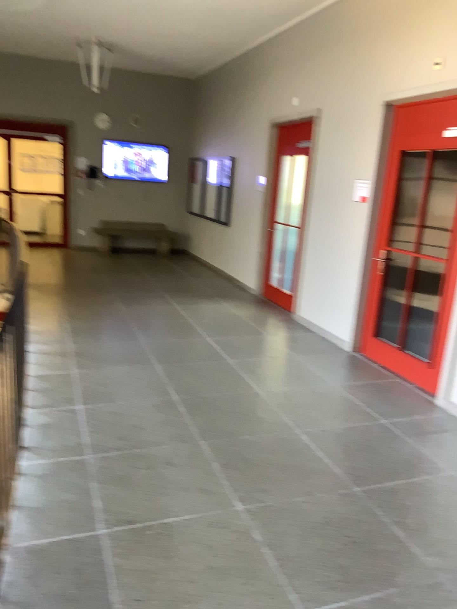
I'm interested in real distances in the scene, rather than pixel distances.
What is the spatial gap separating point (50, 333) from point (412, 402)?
130 inches

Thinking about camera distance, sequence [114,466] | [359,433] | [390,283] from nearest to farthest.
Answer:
[114,466] < [359,433] < [390,283]

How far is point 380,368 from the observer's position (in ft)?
15.2

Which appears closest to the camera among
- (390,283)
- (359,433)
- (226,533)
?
(226,533)

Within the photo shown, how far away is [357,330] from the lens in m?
4.93

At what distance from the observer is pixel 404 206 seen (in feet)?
14.5

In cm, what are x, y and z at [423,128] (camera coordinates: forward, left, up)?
(420, -163, 140)

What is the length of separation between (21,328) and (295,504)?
2034 millimetres

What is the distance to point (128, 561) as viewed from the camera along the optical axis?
216cm

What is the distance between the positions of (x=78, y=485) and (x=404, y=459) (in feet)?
6.39

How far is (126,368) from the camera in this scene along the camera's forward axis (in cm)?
421

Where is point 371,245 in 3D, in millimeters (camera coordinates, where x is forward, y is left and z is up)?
(4785, -1359, 499)

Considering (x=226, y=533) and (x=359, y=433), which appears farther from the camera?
(x=359, y=433)

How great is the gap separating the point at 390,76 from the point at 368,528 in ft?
12.1

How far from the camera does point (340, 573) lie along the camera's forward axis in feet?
7.18

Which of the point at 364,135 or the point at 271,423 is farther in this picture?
the point at 364,135

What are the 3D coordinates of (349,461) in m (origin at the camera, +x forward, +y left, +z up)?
(3.08, -0.74, -1.00)

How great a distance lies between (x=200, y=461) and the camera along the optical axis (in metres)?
2.94

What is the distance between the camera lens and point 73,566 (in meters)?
2.11

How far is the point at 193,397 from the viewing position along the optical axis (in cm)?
379

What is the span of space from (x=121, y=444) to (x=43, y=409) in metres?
0.71

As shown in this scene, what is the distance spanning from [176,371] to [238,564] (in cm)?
218
